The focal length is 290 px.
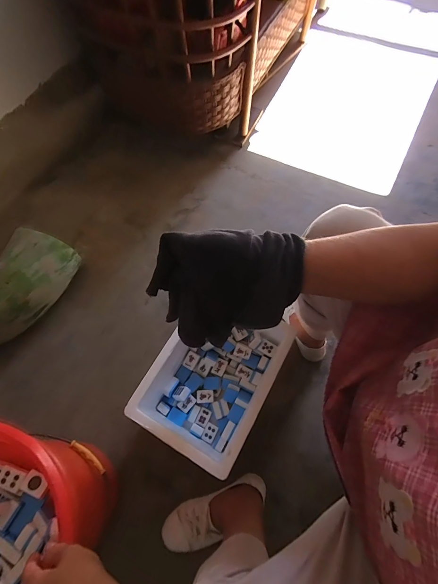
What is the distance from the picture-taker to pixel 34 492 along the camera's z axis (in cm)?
44.8

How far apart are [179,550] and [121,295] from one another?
2.062 feet

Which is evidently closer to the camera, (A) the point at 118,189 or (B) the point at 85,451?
(B) the point at 85,451

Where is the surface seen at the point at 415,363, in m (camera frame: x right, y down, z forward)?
(0.203, 0.074, 0.295)

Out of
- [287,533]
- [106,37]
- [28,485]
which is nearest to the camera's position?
[28,485]

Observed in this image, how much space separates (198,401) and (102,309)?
0.399 m

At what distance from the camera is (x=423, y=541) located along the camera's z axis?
0.666 ft

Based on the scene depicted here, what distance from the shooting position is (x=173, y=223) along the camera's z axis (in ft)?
3.243

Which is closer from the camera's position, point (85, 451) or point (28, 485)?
point (28, 485)

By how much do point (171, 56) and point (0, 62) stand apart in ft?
1.609

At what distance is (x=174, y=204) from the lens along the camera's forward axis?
3.249 feet

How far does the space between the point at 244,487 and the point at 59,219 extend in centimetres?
100.1

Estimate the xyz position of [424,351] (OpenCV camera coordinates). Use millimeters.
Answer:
(209, 61, 291)

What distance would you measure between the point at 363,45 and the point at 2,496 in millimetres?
2078

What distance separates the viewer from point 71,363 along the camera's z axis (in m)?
0.781

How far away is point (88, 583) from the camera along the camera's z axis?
29.1 cm

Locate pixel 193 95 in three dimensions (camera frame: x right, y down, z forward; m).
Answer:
(-0.075, -0.575, 0.837)

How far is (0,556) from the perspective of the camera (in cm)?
43.9

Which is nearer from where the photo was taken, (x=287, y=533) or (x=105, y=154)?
(x=287, y=533)

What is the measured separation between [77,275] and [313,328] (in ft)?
2.357

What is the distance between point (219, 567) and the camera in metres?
0.376

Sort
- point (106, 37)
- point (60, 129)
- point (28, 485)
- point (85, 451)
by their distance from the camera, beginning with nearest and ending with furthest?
point (28, 485) < point (85, 451) < point (106, 37) < point (60, 129)

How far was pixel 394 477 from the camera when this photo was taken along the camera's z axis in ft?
0.786
